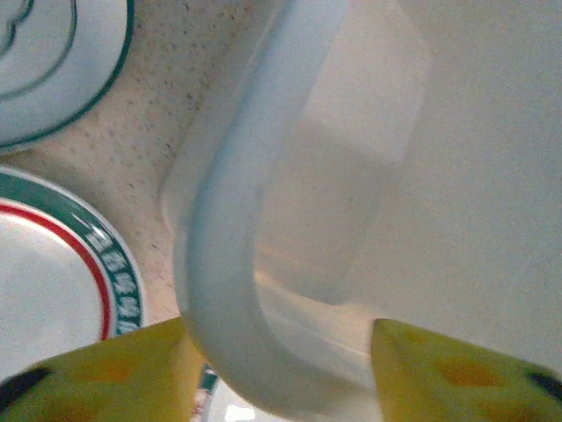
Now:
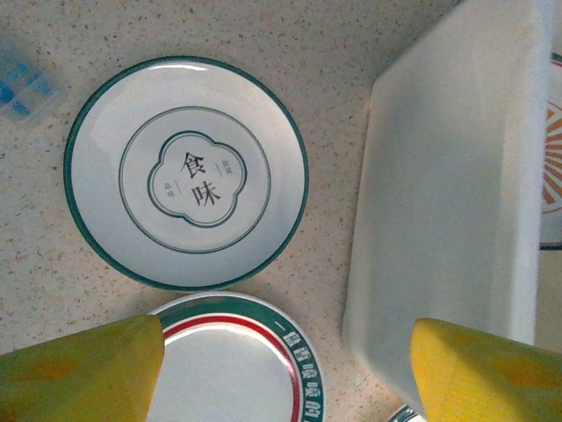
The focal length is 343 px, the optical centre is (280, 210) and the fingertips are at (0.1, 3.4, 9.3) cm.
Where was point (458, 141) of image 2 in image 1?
out of view
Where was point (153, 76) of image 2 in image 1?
out of view
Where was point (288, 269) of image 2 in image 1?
[106, 151]
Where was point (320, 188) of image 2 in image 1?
[160, 49]
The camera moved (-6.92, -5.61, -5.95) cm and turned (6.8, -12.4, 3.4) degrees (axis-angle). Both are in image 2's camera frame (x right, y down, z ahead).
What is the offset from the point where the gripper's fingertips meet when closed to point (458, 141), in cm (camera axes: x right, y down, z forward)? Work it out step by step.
Same point in image 1: out of view, so can't triangulate
Depth ≈ 19.5 cm
Right of the camera = (x − centre x) × depth ÷ focal length = (458 − 280) × 19.5 ÷ 343 = 10.1 cm
Down from the camera = (y − centre y) × depth ÷ focal length = (141 − 210) × 19.5 ÷ 343 = -3.9 cm
Offset = (right, down, depth) − fingertips = (10.1, -3.9, 19.5) − (0.1, 3.4, 9.3) = (10.0, -7.3, 10.2) cm
Between the fingers? no
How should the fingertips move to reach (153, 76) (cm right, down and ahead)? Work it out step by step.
Same point in image 1: out of view, so can't triangulate
Depth ≈ 26.4 cm
Right of the camera ≈ -9.9 cm
Down from the camera ≈ -10.4 cm
Offset = (right, down, depth) − fingertips = (-9.9, -10.4, 26.4) − (0.1, 3.4, 9.3) = (-10.0, -13.8, 17.1) cm
Between the fingers? no
